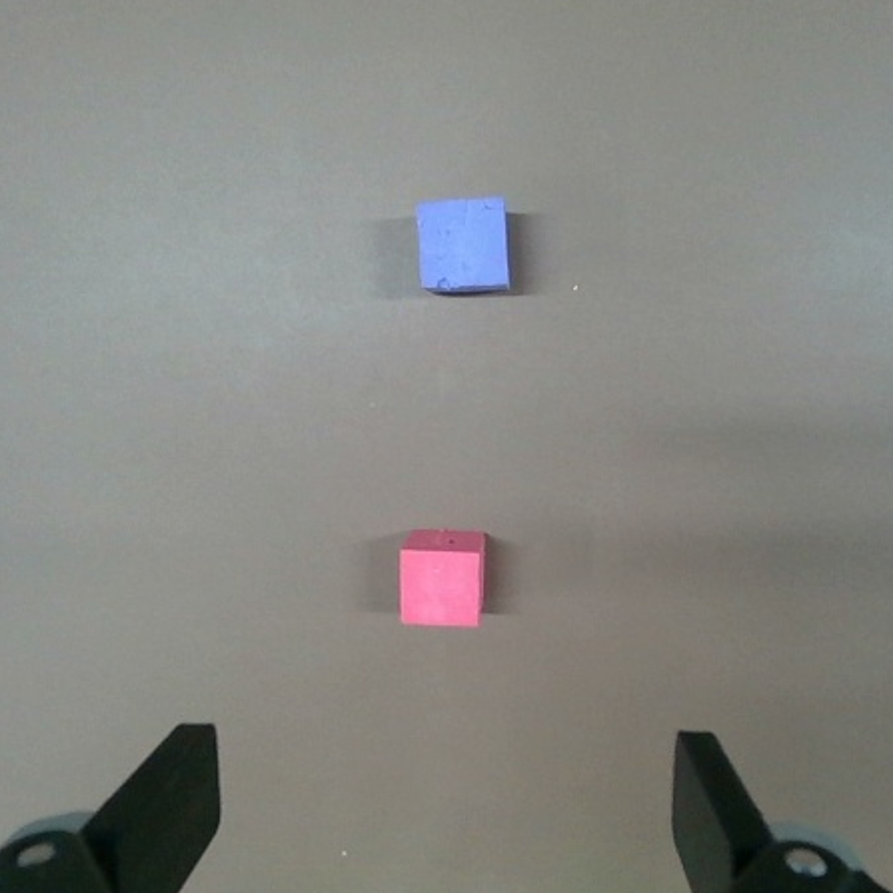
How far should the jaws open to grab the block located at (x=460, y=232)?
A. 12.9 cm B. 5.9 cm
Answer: B
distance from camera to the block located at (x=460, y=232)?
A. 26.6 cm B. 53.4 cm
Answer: B
